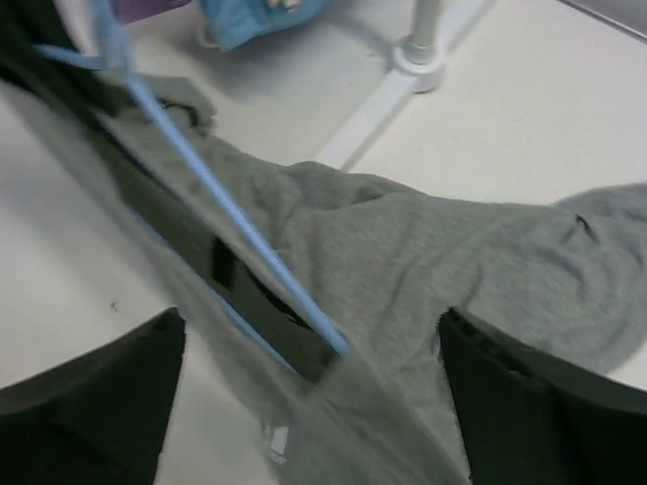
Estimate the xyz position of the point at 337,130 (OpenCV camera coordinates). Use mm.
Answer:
(13, -114, 461)

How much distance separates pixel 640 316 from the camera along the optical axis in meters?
0.364

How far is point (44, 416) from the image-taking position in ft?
0.231

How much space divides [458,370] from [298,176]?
0.962 feet

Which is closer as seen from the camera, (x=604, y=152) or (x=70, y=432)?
(x=70, y=432)

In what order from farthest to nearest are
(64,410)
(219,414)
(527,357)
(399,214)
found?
(399,214), (219,414), (527,357), (64,410)

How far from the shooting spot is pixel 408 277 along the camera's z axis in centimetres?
36.7

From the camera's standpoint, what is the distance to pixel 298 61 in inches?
19.53

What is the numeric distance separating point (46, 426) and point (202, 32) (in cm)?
51.6

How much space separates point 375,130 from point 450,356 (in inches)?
13.26

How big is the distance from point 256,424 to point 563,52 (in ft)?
1.637

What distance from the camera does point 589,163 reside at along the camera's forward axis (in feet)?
1.467

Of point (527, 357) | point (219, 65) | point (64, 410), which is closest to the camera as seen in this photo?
point (64, 410)

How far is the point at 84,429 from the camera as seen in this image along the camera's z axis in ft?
0.270

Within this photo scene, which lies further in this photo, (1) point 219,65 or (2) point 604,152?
(1) point 219,65

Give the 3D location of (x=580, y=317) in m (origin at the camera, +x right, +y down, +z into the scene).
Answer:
(0.194, 0.057, 0.344)

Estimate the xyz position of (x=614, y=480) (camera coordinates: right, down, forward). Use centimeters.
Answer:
(4.1, 3.3, 6.3)

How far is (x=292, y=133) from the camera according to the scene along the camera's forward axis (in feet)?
1.508

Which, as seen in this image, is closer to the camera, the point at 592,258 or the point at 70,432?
the point at 70,432

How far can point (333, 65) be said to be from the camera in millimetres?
495

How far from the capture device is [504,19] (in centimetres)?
52.3

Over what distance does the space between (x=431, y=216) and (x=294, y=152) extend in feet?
0.496

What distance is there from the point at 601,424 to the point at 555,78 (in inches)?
20.18
